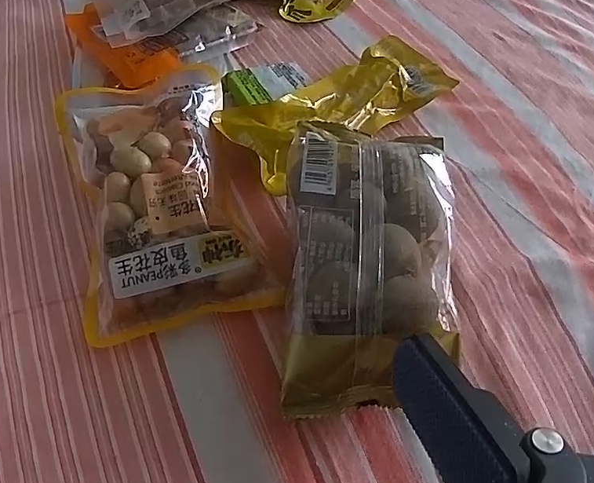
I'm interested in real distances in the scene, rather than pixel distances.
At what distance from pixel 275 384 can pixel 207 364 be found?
0.030 metres

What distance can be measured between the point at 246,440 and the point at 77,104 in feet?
0.648

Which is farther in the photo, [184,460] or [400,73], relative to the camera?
[400,73]

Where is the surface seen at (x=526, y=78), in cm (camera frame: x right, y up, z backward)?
(19.4, 12.4, -34.7)

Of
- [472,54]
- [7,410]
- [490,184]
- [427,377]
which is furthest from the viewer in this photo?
[472,54]

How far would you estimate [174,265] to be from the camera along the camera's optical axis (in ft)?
0.665

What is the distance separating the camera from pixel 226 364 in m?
0.201

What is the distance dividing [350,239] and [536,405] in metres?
0.126

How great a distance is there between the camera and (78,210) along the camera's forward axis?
236 mm

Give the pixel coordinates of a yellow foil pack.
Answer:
[344, 110]

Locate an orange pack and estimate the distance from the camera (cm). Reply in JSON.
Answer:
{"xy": [128, 51], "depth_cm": 28.5}

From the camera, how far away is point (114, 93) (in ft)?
0.831

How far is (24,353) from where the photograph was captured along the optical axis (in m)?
0.189

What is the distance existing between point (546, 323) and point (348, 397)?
122 mm

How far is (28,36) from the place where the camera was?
12.89 inches

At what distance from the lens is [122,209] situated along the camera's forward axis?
209 mm

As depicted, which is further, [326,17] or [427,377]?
[326,17]

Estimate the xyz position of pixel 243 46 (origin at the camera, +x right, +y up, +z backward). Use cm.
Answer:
(-3.4, 13.9, -32.4)

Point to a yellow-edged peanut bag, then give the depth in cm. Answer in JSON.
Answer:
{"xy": [159, 208], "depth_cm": 21.1}

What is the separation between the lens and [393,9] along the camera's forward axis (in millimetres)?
386
